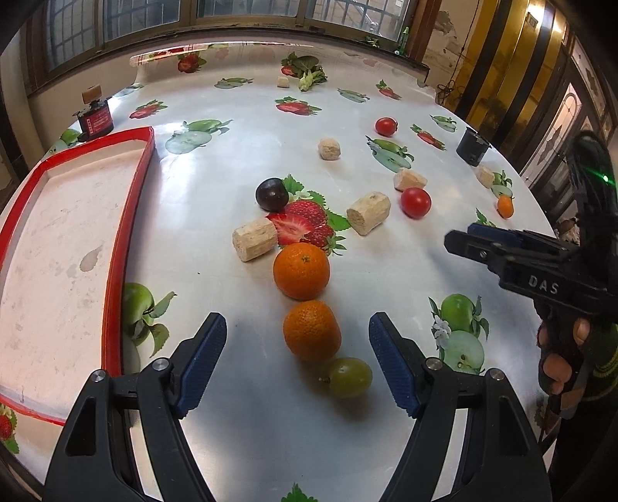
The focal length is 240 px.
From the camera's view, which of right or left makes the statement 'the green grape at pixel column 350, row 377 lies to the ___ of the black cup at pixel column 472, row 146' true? left
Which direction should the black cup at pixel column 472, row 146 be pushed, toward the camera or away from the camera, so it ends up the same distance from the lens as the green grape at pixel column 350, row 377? toward the camera
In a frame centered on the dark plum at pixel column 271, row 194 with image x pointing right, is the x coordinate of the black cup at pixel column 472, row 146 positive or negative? positive
